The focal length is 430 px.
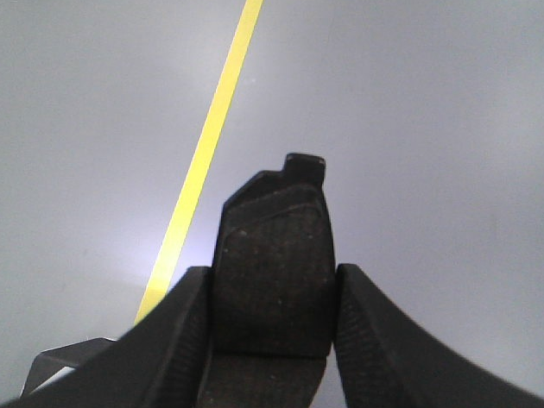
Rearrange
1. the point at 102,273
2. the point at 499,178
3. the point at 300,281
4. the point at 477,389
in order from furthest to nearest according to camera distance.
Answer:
the point at 499,178
the point at 102,273
the point at 300,281
the point at 477,389

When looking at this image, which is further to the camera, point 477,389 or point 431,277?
point 431,277

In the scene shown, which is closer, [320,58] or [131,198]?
[131,198]

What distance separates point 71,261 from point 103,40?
661mm

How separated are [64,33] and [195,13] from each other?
0.40 meters

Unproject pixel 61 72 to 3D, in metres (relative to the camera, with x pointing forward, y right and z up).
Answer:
(1.235, -0.611, 0.383)

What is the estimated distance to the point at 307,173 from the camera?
5.12 inches

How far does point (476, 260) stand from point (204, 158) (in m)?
0.80

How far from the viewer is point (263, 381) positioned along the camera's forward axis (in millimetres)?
129

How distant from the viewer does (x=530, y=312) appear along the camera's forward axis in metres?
1.18

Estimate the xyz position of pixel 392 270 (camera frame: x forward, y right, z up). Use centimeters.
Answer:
(114.4, 32.2, -17.7)

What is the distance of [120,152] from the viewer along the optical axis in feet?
3.86

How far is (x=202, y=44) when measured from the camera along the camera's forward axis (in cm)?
129.0

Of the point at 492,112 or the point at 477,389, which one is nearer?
the point at 477,389

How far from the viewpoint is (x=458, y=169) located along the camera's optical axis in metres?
1.25

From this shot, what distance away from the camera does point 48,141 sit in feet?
3.87

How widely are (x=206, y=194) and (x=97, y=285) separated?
0.35 m

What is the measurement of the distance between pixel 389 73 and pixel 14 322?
124.6 cm

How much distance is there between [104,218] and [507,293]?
1095 millimetres

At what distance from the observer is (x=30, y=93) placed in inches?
47.82

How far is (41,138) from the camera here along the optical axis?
46.42 inches

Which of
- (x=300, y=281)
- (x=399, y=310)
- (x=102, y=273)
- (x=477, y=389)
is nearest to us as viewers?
(x=477, y=389)

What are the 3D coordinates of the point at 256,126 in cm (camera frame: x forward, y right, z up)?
(123.2, -4.4, 22.7)
